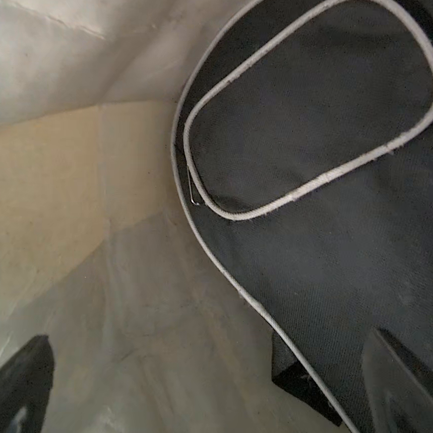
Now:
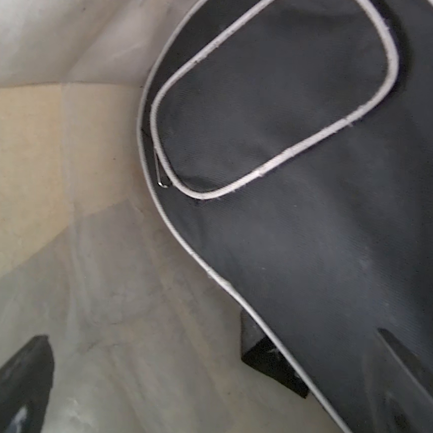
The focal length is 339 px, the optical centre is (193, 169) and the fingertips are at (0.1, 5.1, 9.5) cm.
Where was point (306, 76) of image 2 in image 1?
[345, 99]
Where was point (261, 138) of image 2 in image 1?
[296, 161]
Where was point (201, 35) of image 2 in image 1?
[234, 53]
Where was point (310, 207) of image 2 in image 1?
[346, 236]
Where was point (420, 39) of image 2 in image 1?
out of view
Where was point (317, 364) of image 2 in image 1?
[348, 392]
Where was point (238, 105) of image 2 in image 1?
[272, 126]
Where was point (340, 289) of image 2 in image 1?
[377, 322]
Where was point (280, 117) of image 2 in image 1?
[316, 141]
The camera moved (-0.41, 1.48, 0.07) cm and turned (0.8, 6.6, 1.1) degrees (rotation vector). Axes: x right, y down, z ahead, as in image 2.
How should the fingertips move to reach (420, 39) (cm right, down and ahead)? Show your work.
Same point in image 1: out of view, so can't triangulate
Depth by eye ≈ 16.9 cm
Right of the camera ≈ 11.3 cm
Down from the camera ≈ -6.0 cm
From the fingertips = (right, down, depth) - fingertips = (11.3, -6.0, 16.9) - (0.1, 5.1, 9.5) = (11.2, -11.1, 7.4) cm
Between the fingers? no
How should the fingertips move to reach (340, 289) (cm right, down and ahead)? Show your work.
Same point in image 1: (377, 322)
Lens distortion: small
Corrected for the turn = (377, 322) rotated by (-0.8, -6.6, -1.1) degrees = (333, 316)
Disparity in y = 316 - 289 = 27 px
Pixels from centre = 316 - 169 = 147 px
Depth = (focal length · move down - pixels from centre · move ahead) / disparity = (339 · 1.48 - 147 · 0.07) / 27 = (501.72 - 10.29) / 27 = 491.43 / 27 = 18.2 cm
Right of the camera ≈ 7.9 cm
Down from the camera ≈ 6.0 cm
From the fingertips = (right, down, depth) - fingertips = (7.9, 6.0, 18.2) - (0.1, 5.1, 9.5) = (7.8, 0.9, 8.7) cm
Between the fingers? no
